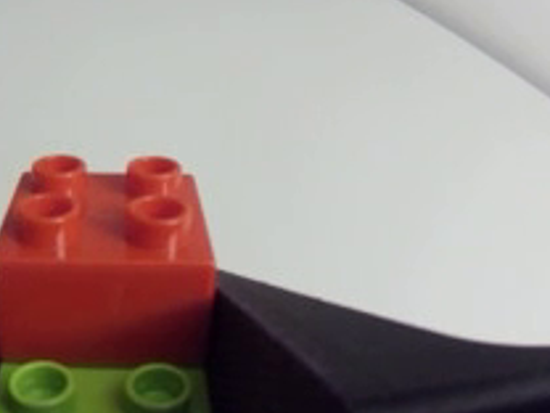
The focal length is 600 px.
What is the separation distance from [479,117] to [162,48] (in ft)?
0.980

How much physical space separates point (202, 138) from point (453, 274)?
0.626 feet

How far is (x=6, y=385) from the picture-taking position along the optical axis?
0.085 m

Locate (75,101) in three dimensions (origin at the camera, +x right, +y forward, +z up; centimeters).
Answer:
(-12.5, 35.9, 6.5)

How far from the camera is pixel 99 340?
0.297ft

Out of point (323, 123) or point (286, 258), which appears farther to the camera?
point (323, 123)

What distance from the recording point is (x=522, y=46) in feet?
2.076

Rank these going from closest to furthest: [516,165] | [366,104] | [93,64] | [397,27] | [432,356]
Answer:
[432,356] < [93,64] < [366,104] < [516,165] < [397,27]

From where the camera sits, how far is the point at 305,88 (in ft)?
1.508

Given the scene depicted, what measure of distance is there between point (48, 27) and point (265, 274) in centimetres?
23.4

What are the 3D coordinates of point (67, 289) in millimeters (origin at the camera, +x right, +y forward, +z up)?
(-30, 86, -13)

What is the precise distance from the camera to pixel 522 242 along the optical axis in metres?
0.444

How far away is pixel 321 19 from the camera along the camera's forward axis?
1.768ft

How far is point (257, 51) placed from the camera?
0.467 m

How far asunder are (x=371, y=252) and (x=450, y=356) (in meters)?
0.317

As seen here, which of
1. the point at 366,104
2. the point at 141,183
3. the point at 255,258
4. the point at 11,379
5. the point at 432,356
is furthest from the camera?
the point at 366,104

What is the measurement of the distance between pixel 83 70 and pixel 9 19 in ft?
0.241

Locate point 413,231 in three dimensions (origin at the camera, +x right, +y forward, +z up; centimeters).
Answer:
(9.5, 40.3, -1.9)

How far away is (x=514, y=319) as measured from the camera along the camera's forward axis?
0.389m

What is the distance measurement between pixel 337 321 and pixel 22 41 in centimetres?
37.2

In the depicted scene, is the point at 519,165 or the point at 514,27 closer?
the point at 519,165

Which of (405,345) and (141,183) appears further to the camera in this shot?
(141,183)

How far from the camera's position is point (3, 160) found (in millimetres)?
310
